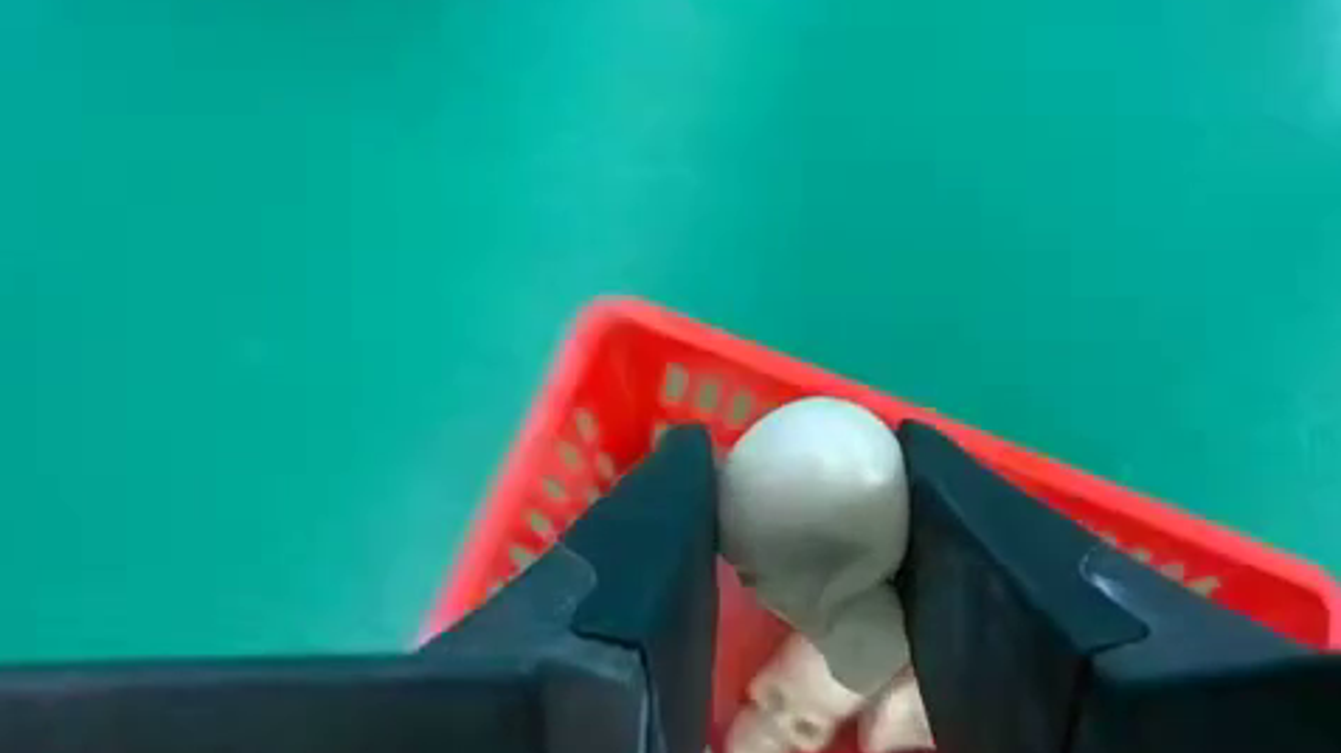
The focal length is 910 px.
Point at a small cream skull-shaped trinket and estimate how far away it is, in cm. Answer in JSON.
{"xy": [813, 493], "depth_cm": 9.1}
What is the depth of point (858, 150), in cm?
26.4
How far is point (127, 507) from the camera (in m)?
0.190
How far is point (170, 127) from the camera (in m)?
0.234
